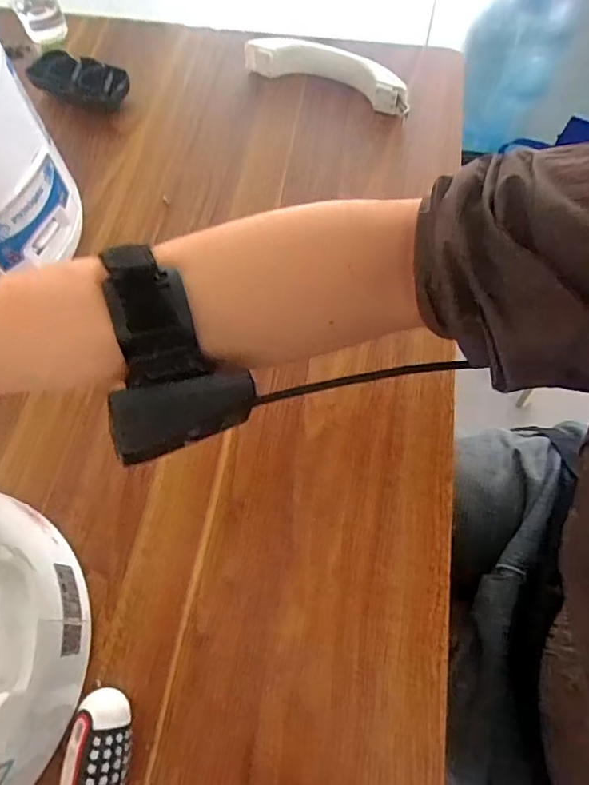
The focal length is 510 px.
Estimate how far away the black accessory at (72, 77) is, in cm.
57.9
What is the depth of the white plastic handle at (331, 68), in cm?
58.1
